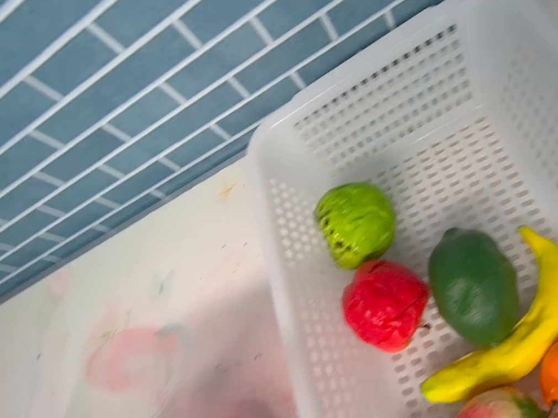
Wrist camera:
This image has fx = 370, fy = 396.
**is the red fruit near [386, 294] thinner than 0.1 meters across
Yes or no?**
yes

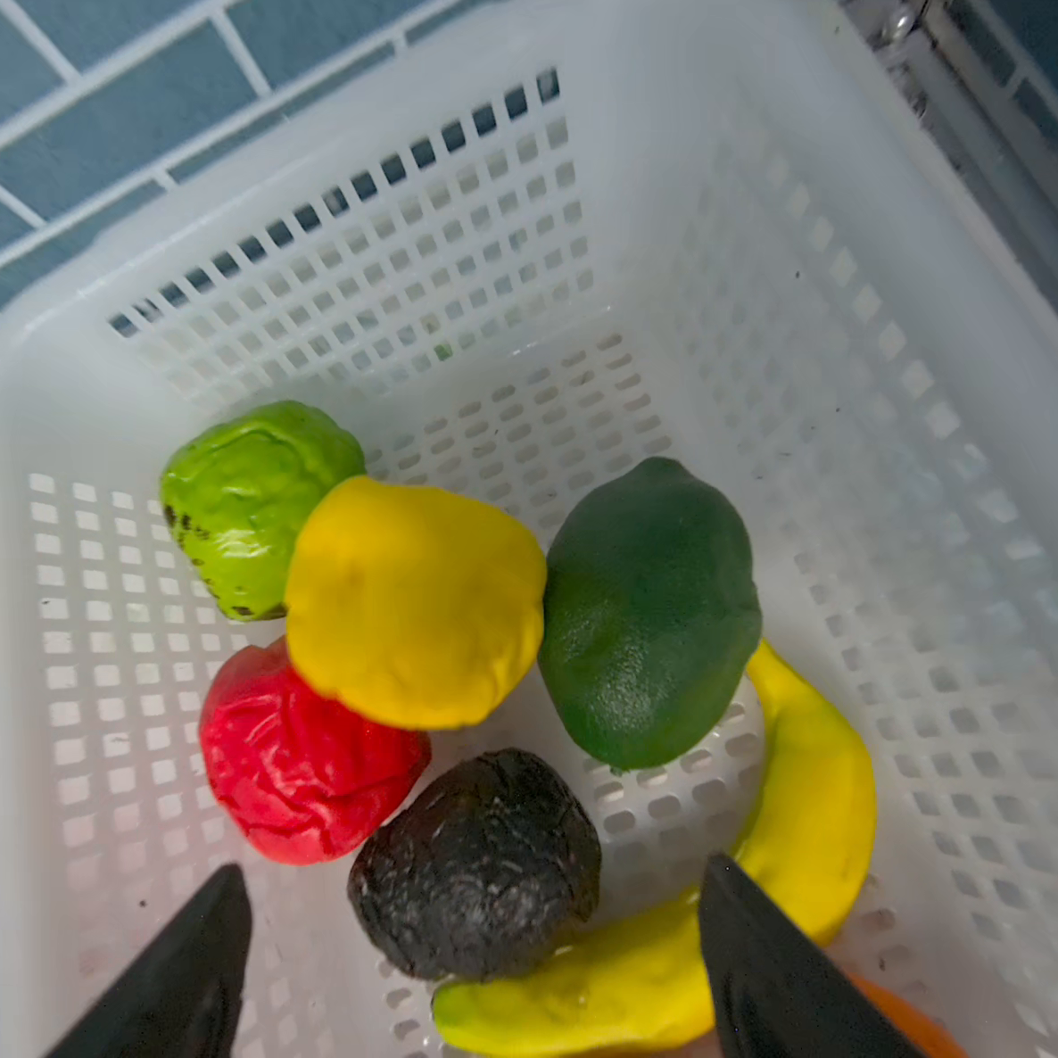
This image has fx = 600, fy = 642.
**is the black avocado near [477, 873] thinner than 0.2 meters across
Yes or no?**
yes

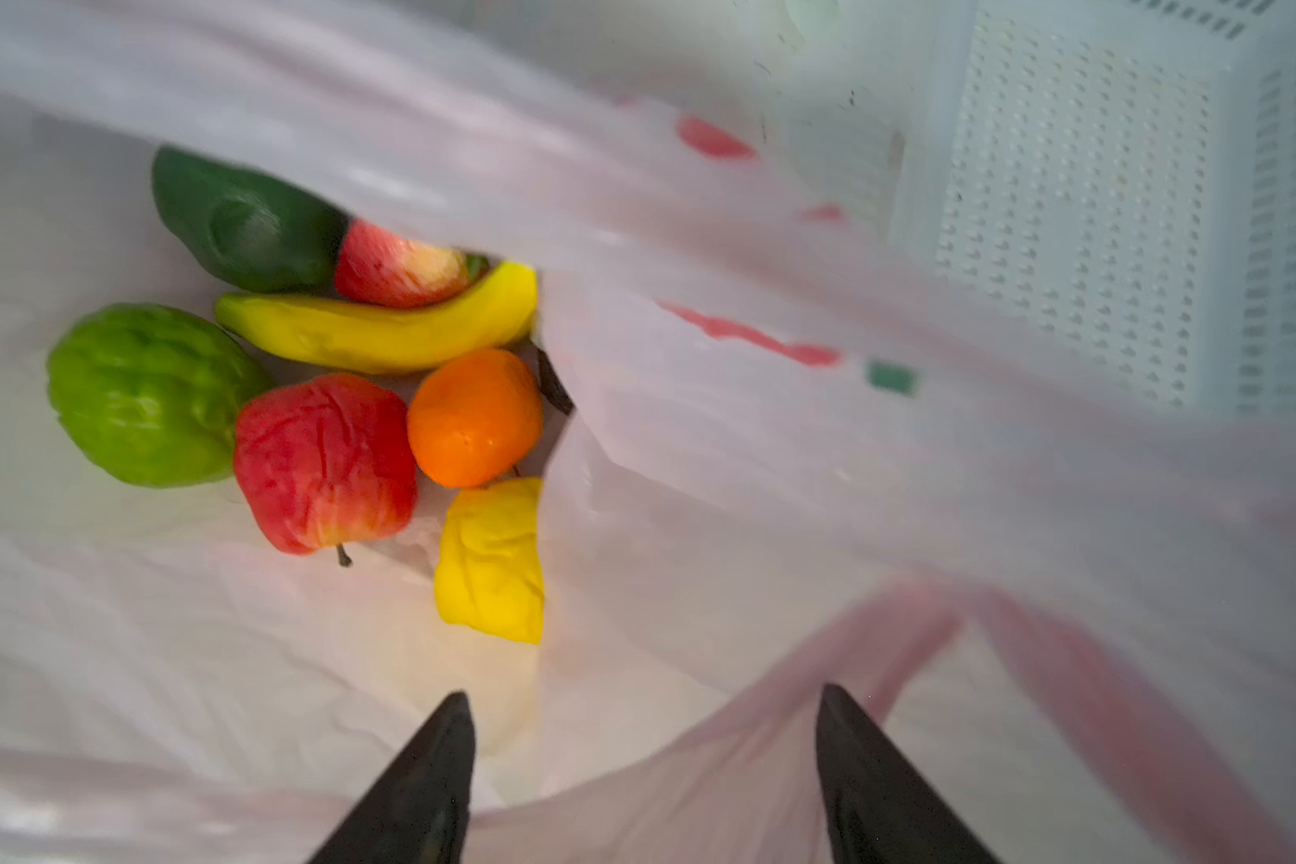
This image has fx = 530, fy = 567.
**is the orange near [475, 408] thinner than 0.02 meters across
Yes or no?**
no

